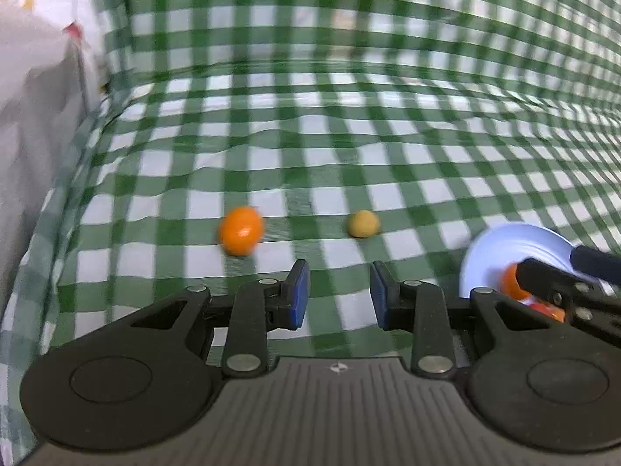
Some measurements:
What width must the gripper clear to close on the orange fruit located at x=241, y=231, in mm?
37mm
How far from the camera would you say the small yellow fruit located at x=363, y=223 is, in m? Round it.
0.30m
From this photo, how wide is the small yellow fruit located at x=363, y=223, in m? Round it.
0.03m
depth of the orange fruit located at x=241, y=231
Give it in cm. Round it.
25cm
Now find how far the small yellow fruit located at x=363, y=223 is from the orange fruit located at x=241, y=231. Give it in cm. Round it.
11cm
